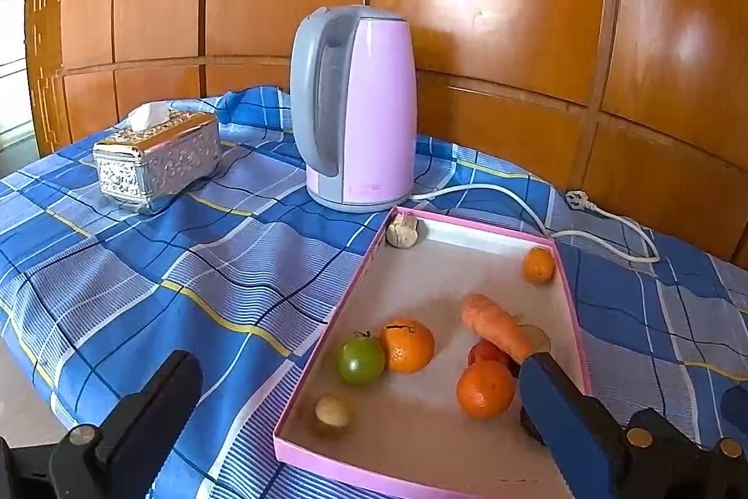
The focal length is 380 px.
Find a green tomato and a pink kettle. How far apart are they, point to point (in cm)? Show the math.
Green tomato: at (361, 358), depth ≈ 23.7 cm
Pink kettle: at (354, 109), depth ≈ 40.0 cm
Difference across the image ≈ 21.9 cm
Depth difference = 40.0 - 23.7 = 16.3 cm
Distance = sqrt(difference across the image^2 + depth difference^2) = sqrt(21.9^2 + 16.3^2) = 27.3 cm
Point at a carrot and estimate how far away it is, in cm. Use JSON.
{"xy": [481, 314], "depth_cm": 27.1}
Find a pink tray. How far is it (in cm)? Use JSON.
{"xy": [412, 443], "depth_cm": 21.0}
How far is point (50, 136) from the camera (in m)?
1.67
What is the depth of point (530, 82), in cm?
51.0
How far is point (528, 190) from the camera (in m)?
0.55
